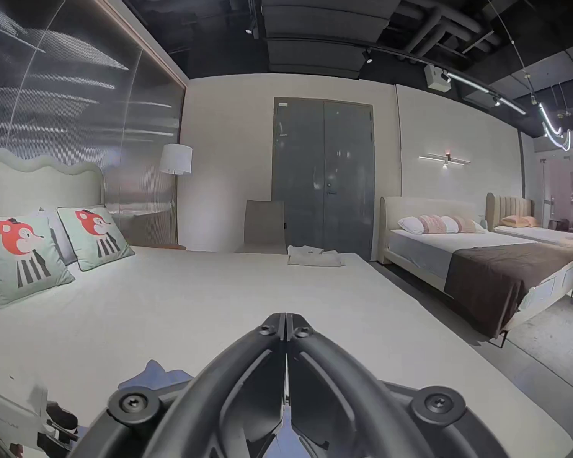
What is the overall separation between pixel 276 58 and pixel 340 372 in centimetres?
328.6

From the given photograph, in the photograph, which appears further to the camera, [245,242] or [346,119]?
[346,119]

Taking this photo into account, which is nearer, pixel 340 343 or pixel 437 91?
pixel 340 343

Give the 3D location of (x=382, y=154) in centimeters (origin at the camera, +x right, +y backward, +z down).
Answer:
(140.6, -285.0, -108.0)

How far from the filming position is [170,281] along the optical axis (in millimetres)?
832

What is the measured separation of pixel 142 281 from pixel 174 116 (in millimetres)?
2739

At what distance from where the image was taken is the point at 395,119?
9.121ft

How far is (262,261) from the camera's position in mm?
1195

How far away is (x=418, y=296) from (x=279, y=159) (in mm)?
2351

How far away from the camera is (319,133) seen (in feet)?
9.213

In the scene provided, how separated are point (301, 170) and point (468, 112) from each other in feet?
11.500

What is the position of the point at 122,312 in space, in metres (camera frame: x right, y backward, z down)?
(-0.512, -0.523, 0.263)

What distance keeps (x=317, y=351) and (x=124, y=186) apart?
7.739 ft

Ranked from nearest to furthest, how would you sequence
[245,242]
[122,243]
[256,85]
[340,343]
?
1. [340,343]
2. [122,243]
3. [245,242]
4. [256,85]

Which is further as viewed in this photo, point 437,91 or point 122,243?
point 437,91

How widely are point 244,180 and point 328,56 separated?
2.062 meters

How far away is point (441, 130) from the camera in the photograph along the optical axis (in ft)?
9.067

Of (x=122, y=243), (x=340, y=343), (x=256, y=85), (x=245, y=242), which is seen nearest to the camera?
(x=340, y=343)

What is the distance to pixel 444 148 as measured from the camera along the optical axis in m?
2.798

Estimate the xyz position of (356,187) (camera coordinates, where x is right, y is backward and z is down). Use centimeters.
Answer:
(98.8, -291.3, -57.4)

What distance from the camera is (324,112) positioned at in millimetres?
2767

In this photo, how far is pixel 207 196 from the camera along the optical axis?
9.301ft

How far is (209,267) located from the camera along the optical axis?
1.049 metres
